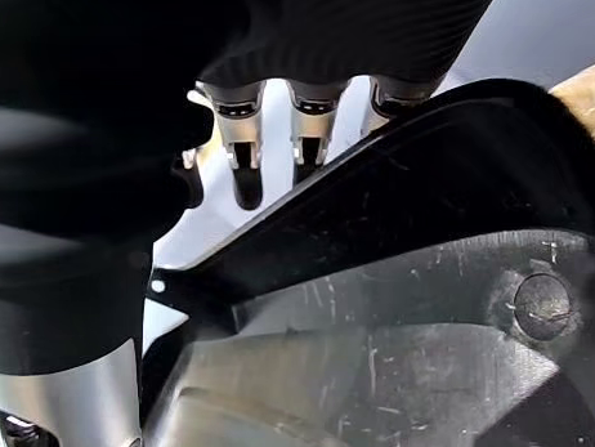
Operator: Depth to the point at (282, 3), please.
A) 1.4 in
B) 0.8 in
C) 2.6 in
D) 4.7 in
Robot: C) 2.6 in
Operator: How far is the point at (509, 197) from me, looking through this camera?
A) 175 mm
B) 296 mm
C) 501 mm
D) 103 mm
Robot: D) 103 mm
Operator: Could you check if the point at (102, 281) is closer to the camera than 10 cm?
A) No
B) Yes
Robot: B) Yes
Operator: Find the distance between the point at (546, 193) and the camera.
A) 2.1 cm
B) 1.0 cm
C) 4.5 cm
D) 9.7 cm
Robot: D) 9.7 cm
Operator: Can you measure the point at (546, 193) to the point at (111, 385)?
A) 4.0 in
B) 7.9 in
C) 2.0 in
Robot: A) 4.0 in
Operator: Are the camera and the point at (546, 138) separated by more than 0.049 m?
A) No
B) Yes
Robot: B) Yes
